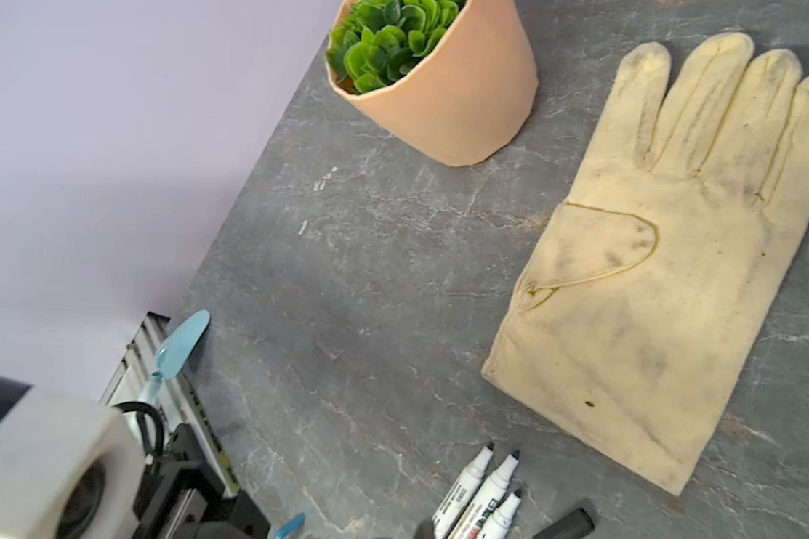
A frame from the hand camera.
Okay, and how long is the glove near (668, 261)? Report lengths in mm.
~234 mm.
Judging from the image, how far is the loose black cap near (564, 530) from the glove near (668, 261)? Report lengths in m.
~0.158 m.
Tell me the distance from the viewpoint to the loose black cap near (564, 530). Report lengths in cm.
~27.5 cm.
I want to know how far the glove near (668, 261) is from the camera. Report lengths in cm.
~29.0 cm.
